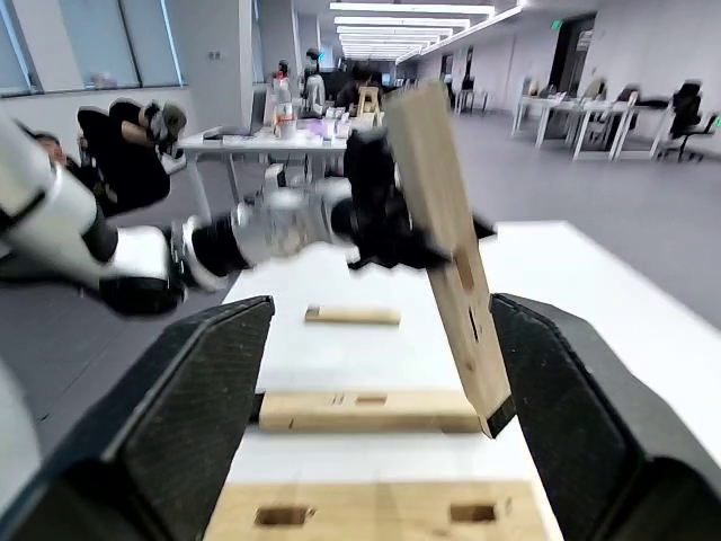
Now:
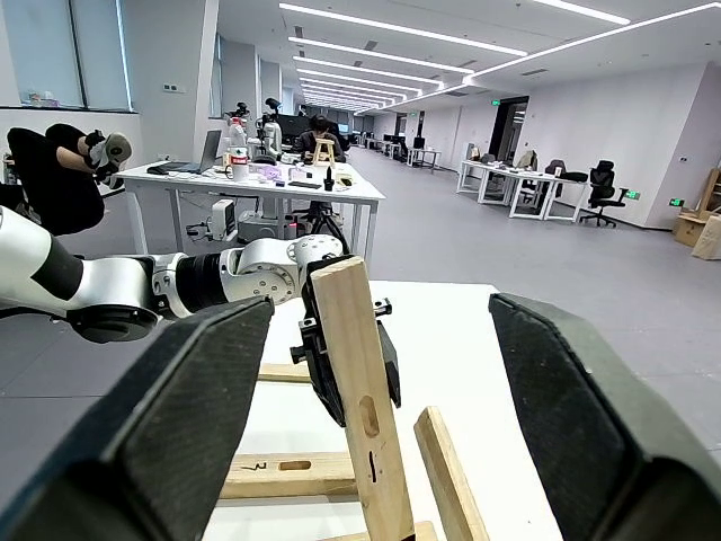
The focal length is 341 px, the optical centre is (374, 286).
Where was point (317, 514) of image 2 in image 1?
[396, 446]
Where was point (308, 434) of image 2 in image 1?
[379, 373]
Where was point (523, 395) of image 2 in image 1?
on the gripper
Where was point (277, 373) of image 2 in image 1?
[343, 318]
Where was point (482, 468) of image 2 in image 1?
hidden
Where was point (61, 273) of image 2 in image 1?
moved
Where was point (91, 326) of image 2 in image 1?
moved
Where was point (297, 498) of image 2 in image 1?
[376, 431]
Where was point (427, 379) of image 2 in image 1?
hidden
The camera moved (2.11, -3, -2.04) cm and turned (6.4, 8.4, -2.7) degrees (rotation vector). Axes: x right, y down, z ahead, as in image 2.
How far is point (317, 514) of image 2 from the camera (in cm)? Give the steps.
In image 1: (396, 446)
Lens distortion: small
Without the rotation = (396, 446) rotated by (-6.4, -8.4, 2.7) degrees = (337, 496)
Disparity in x = 337 - 317 = 20 px
Pixels from centre = 337 - 374 = -37 px
Depth = (focal length * move right - pixels from centre * move ahead) / disparity = (341 * 2.11 - (-37) * (-2.04)) / 20 = (719.51 - 75.48) / 20 = 644.03 / 20 = 32.2 cm
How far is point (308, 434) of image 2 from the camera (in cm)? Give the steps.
In image 1: (379, 373)
Lens distortion: small
Without the rotation = (379, 373) rotated by (-6.4, -8.4, 2.7) degrees = (323, 415)
Disparity in y = 415 - 434 = -19 px
Pixels from centre = 415 - 286 = 129 px
Depth = (focal length * move down - pixels from centre * move ahead) / disparity = (341 * (-3) - 129 * (-2.04)) / (-19) = (-1023 - (-263.16)) / (-19) = -759.84 / (-19) = 40.0 cm
